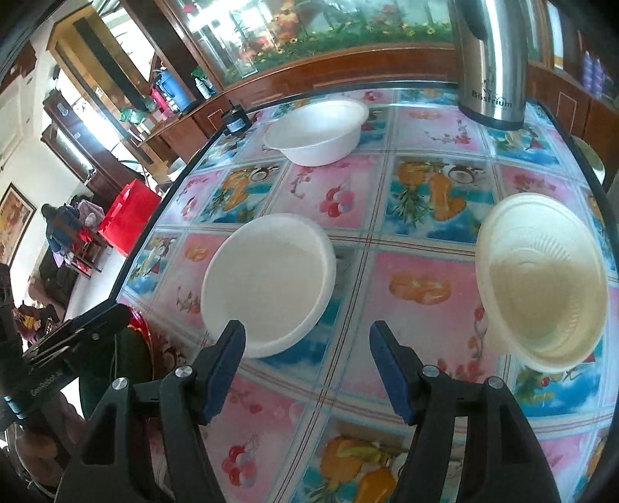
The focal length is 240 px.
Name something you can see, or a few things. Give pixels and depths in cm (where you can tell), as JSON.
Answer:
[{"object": "cream ribbed bowl", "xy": [542, 282]}, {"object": "fruit-patterned table", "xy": [418, 286], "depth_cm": 18.6}, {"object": "steel thermos jug", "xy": [491, 62]}, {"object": "deeper white bowl", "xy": [317, 131], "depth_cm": 33.7}]

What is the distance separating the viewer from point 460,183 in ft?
0.712

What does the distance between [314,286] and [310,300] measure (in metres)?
0.012

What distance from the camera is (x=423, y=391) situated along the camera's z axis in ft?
0.219

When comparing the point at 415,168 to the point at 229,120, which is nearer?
the point at 415,168

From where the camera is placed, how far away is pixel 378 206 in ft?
0.792

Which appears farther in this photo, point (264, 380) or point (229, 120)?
point (229, 120)

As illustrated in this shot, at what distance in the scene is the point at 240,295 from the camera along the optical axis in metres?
0.223

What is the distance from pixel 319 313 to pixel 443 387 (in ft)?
0.342

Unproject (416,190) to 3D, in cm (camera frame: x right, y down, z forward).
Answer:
(12.0, -7.7, 23.3)

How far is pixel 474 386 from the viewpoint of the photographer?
0.208 ft

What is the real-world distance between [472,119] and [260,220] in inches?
14.15

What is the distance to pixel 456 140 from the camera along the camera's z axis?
0.250 meters

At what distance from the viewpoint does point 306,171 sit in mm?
314

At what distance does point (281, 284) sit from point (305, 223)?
2.53 inches

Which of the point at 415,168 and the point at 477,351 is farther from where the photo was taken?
the point at 415,168

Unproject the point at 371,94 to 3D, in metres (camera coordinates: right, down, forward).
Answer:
(0.129, -0.336, 0.380)

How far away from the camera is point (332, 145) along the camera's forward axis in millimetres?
254
